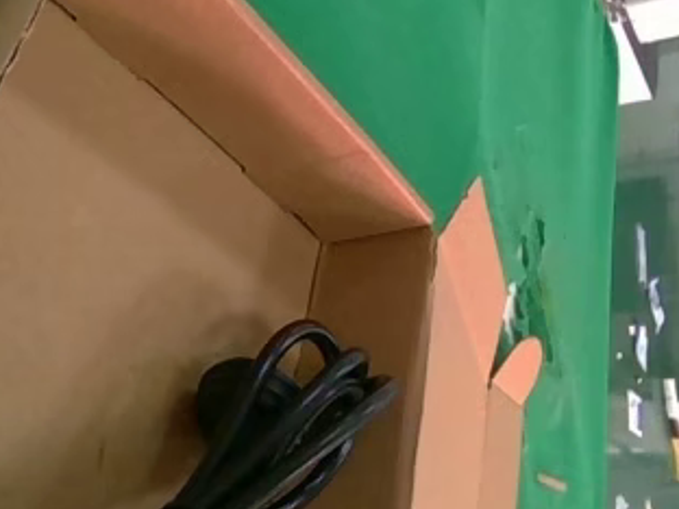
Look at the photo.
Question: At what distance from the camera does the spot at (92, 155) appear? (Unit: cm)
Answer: Around 25.3 cm

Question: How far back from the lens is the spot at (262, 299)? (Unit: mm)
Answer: Around 318 mm

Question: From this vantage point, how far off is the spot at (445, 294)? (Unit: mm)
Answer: Around 342 mm

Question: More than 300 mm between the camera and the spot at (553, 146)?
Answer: Yes

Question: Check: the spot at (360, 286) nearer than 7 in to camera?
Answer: No

